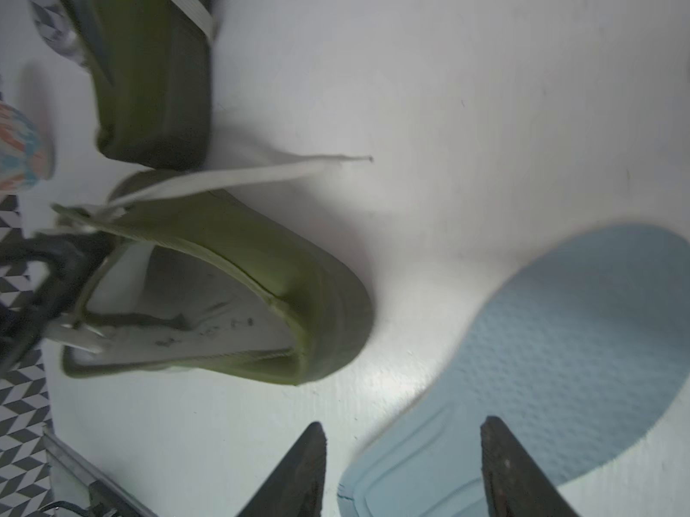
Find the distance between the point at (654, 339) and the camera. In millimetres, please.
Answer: Approx. 105 millimetres
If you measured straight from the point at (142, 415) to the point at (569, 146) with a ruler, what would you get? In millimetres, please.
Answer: Approx. 456 millimetres
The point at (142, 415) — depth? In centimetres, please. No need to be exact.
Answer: Approx. 35 centimetres
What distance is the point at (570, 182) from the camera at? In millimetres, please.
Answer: Approx. 120 millimetres
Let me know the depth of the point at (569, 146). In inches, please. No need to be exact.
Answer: Approx. 5 inches
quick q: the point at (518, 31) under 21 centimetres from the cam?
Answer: Yes
